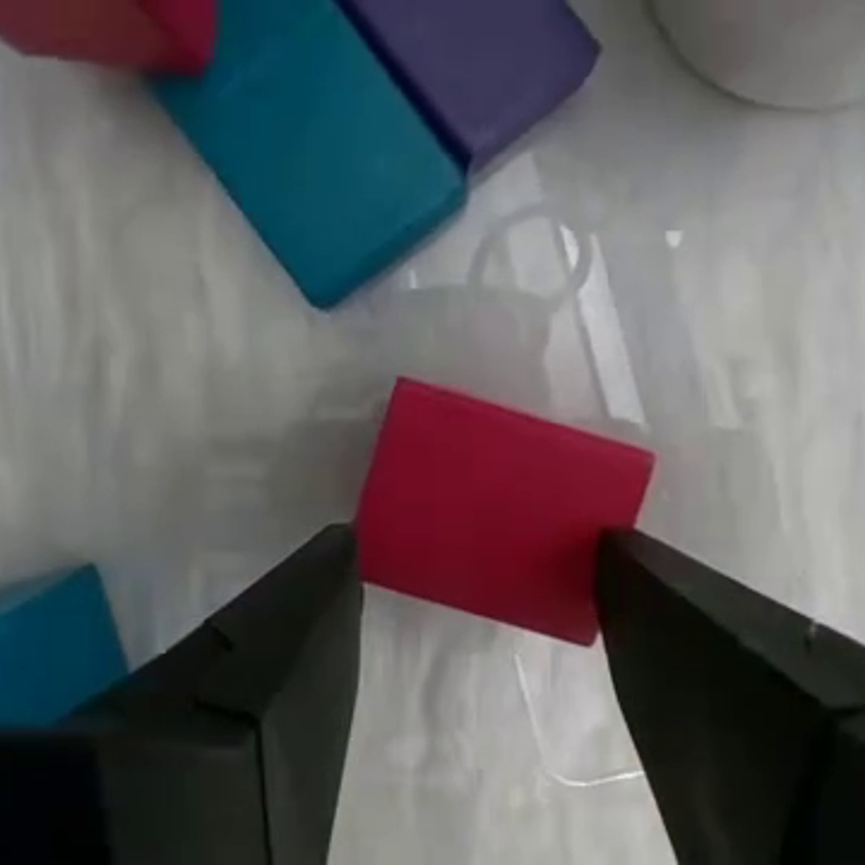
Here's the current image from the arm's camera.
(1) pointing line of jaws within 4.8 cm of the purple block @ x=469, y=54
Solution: no
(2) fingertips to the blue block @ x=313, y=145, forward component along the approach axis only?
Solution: approx. 2.7 cm
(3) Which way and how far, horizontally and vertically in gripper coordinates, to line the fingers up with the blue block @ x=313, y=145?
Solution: left 2.2 cm; up 5.5 cm
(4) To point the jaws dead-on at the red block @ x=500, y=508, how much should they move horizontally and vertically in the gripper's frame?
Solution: right 0.4 cm; up 0.8 cm
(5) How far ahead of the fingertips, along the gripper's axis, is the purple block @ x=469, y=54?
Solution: approx. 3.0 cm
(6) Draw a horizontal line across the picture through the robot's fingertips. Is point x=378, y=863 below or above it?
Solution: below
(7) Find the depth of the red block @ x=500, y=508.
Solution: approx. 10.9 cm
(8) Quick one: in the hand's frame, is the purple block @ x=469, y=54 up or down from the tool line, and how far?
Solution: up 6.7 cm
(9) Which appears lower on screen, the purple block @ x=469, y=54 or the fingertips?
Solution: the fingertips
